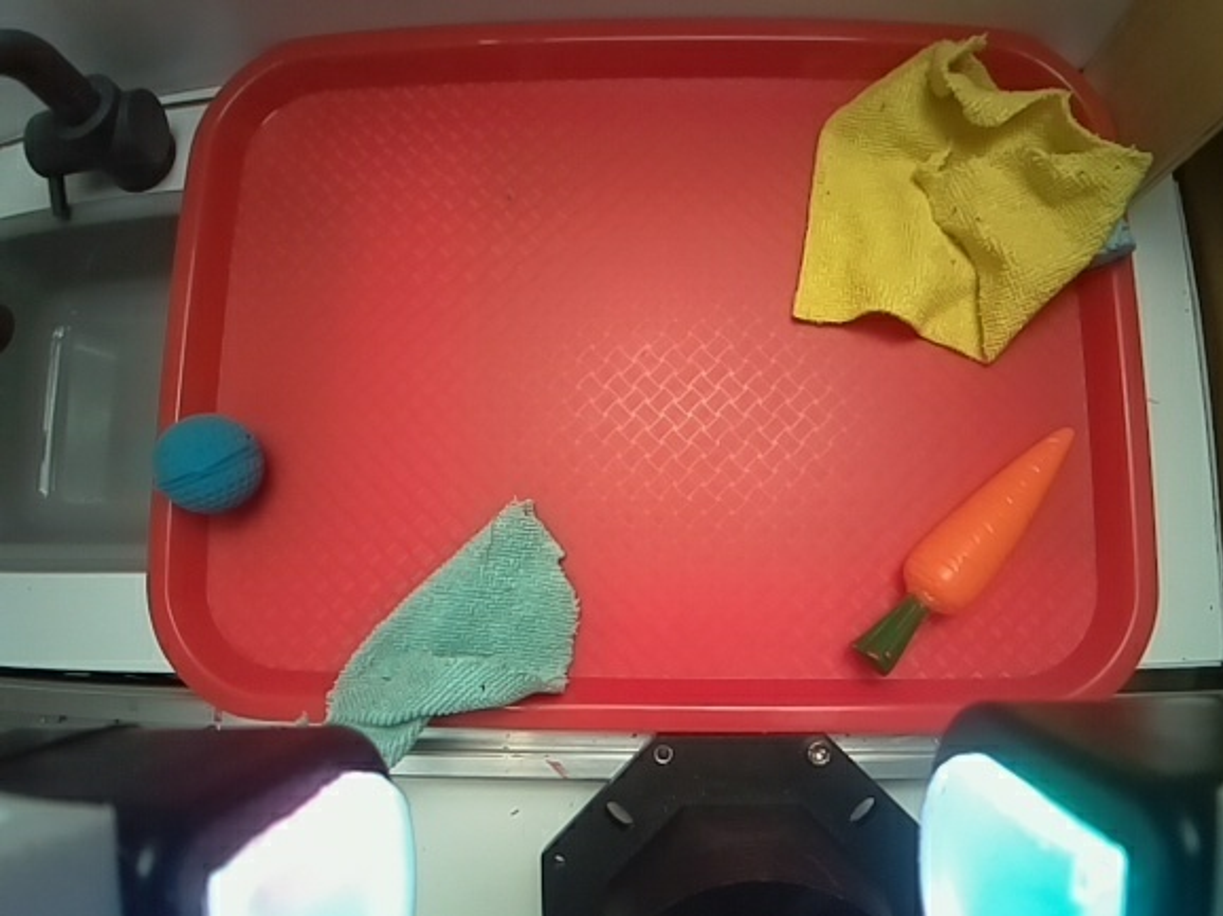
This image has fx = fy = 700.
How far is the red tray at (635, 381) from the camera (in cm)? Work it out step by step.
True size ≈ 47.1 cm
Opposite edges: (163, 371), (1141, 382)
Apparent size = √((1141 − 163)² + (382 − 371)²) = 978 px
Distance = focal length × true size / apparent size = 700 × 47.1 / 978 = 33.7 cm
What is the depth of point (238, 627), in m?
0.33
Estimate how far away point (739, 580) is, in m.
0.33
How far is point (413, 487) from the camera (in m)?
0.34
